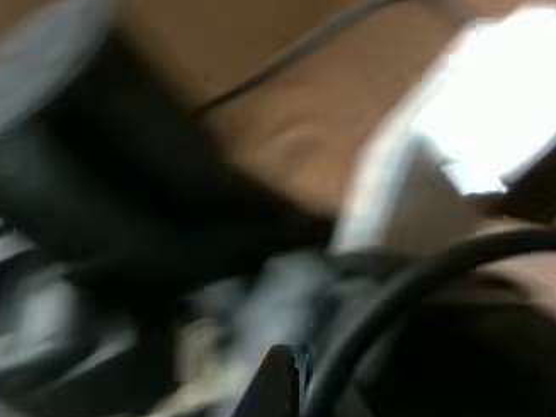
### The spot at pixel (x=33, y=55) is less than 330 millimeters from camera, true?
Yes.

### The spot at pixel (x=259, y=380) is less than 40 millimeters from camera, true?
No.

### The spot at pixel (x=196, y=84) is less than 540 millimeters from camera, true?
No.

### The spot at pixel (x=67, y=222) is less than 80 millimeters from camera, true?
No.

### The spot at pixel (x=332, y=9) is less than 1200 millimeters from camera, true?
Yes.

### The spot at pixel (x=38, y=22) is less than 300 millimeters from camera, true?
Yes.

